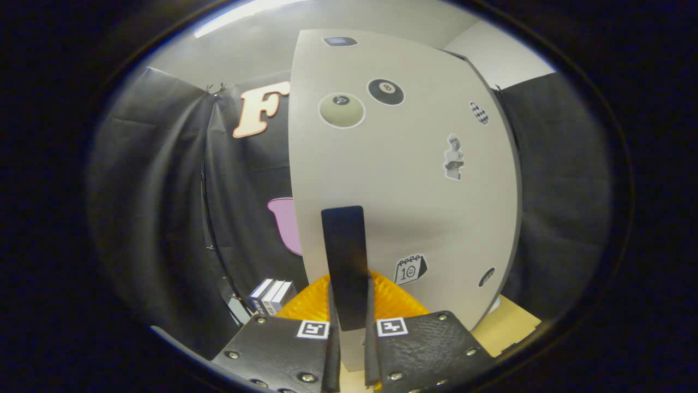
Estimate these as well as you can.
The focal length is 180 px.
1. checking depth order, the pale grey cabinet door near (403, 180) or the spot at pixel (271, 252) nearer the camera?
the pale grey cabinet door near (403, 180)
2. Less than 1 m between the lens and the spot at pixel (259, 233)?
yes
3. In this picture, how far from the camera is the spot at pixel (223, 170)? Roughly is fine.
approximately 0.64 m
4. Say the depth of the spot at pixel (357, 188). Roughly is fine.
approximately 0.15 m
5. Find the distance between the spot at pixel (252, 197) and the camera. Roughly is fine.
approximately 0.66 m
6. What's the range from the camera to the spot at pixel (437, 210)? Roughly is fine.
approximately 0.17 m
